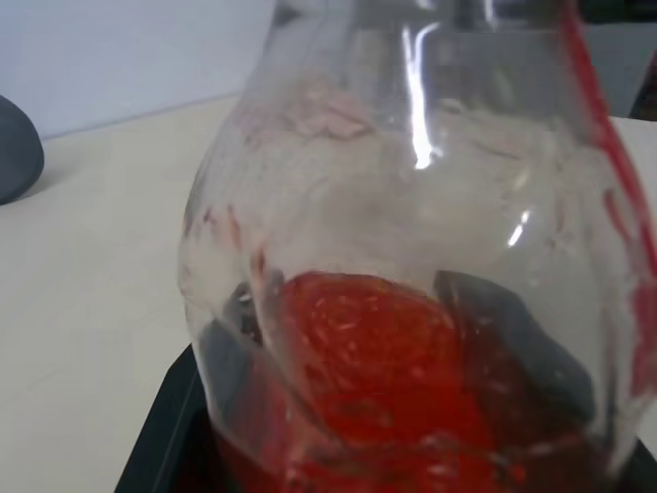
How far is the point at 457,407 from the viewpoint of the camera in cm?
7.3
